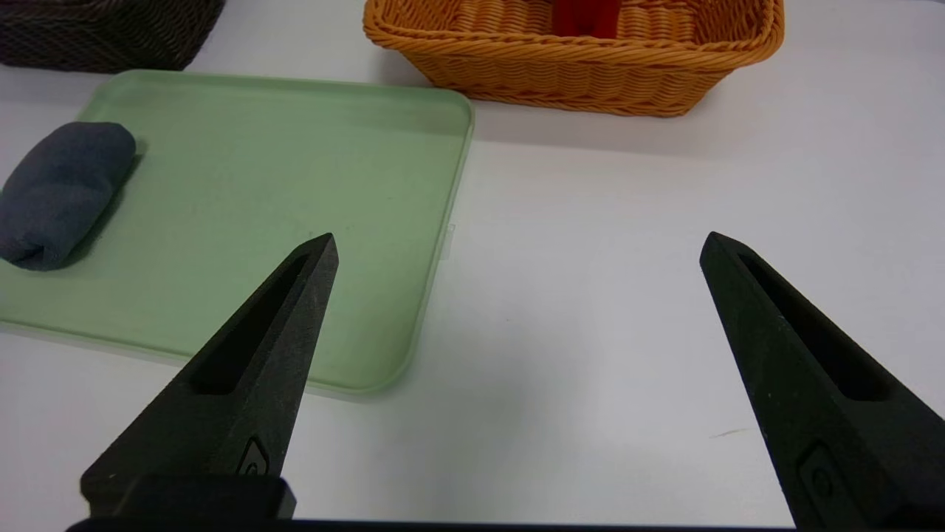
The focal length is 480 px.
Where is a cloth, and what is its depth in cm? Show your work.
Position in the image: (63, 188)
Endpoints: (7, 260), (113, 123)
Size in the image = sqrt((113 - 7)^2 + (260 - 123)^2) = 173 px
Physical size: about 13.2 cm
Distance from the camera = focal length * physical size / size in the image = 480 * 13.2 / 173 = 36.6 cm
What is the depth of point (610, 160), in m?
0.38
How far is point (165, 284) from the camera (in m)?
0.37
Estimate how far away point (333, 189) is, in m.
0.39
